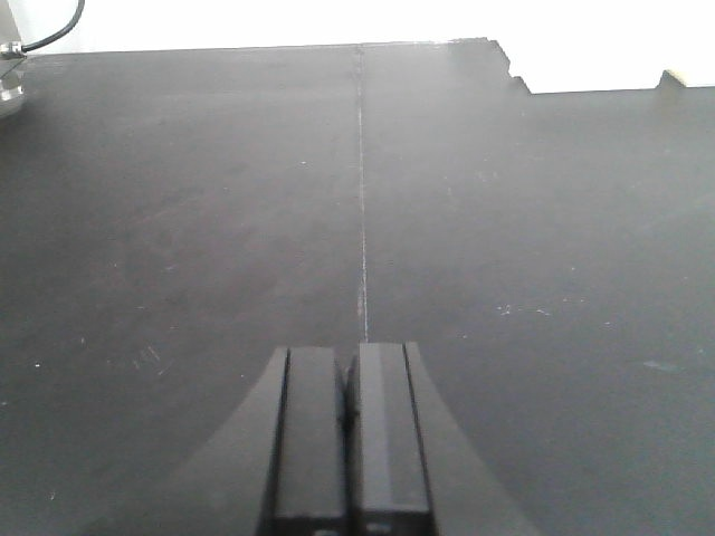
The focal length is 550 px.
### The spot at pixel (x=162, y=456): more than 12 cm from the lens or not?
yes

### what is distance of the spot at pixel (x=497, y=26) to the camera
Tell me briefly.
It's 74 cm away.

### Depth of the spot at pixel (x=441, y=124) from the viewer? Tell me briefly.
Depth: 53 cm.

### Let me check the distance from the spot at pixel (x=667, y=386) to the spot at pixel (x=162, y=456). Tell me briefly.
Around 25 cm.

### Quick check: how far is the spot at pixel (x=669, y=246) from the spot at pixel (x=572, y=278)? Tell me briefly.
Straight line: 8 cm.

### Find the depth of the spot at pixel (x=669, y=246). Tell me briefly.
Roughly 36 cm.

